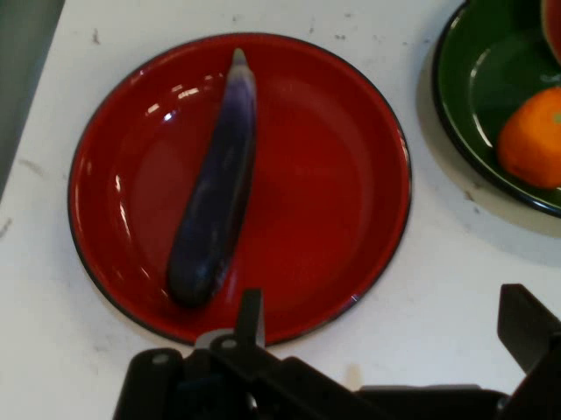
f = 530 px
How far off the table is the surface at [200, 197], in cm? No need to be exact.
The surface at [200, 197] is 4 centimetres above the table.
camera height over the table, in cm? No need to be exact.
The camera is 37 centimetres above the table.
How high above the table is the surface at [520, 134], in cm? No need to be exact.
Relative to the table, the height of the surface at [520, 134] is 4 centimetres.
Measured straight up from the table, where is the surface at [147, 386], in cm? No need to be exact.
Relative to the table, the height of the surface at [147, 386] is 26 centimetres.
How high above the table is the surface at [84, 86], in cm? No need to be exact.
Measured up from the table, the surface at [84, 86] is at 0 centimetres.
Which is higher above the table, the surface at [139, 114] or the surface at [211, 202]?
The one that's higher is the surface at [211, 202].
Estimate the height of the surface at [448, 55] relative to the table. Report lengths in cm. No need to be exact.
Relative to the table, the height of the surface at [448, 55] is 2 centimetres.
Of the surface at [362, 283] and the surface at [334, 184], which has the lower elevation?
The one that's lower is the surface at [334, 184].
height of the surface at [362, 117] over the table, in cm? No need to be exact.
Relative to the table, the height of the surface at [362, 117] is 2 centimetres.
